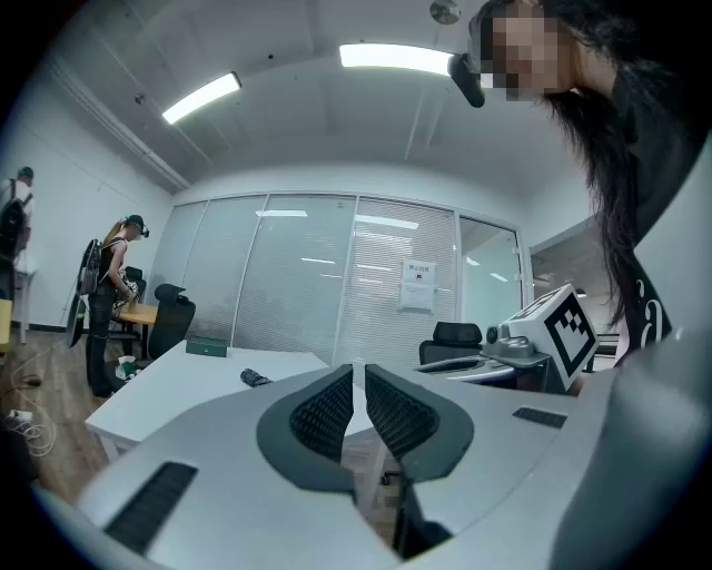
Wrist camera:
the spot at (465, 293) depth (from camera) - 1.526 m.
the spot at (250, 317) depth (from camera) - 1.514 m.
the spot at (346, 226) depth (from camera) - 1.661 m.
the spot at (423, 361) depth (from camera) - 1.103 m.
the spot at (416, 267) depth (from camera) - 1.551 m.
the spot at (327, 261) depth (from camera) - 1.597 m.
